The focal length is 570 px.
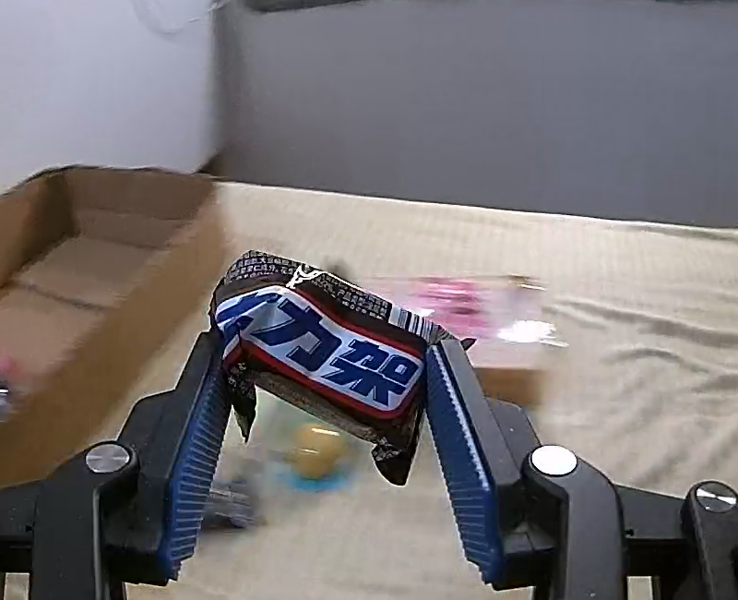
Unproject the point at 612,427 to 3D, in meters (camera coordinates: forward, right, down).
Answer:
(0.273, 0.126, 0.070)

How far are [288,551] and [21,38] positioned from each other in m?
0.50

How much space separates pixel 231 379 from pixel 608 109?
0.81 m

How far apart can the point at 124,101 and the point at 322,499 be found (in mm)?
571

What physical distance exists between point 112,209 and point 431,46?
1.829ft

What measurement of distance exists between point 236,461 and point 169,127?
612 millimetres

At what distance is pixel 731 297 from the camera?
0.35m

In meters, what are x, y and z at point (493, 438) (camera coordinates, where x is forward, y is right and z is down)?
(0.090, 0.020, 0.023)

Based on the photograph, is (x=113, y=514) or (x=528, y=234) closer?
(x=113, y=514)

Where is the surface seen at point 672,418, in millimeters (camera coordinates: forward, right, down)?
(274, 164, 69)

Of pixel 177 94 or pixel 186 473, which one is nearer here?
pixel 186 473

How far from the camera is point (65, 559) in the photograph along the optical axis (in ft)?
0.19

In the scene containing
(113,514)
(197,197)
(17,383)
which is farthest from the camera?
(197,197)

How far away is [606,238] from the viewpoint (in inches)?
16.51

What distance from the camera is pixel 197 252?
13.07 inches

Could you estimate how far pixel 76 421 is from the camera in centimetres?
24.1

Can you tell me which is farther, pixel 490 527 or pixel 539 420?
pixel 539 420

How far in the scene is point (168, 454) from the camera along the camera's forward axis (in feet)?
0.26

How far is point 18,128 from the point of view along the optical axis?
17.92 inches

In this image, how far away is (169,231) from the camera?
393 millimetres

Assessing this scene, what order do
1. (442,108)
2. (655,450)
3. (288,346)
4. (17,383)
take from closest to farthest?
(288,346), (655,450), (17,383), (442,108)

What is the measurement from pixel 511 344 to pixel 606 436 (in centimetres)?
7.1

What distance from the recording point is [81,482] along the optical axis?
71 millimetres
